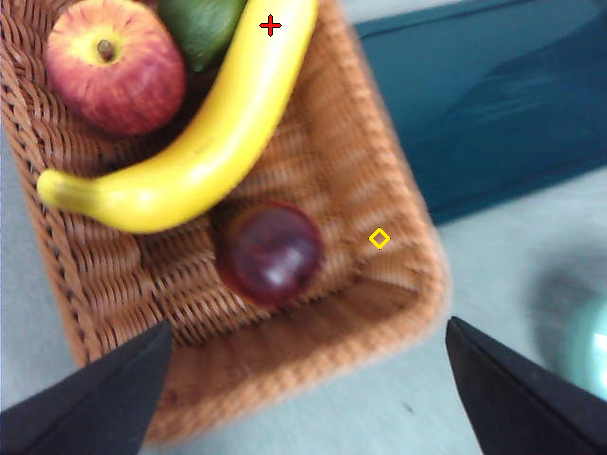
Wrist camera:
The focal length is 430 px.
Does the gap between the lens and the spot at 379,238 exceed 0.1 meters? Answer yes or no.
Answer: yes
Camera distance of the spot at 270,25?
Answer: That's 0.245 meters.
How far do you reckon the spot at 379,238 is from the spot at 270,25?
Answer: Best guess: 0.141 meters.
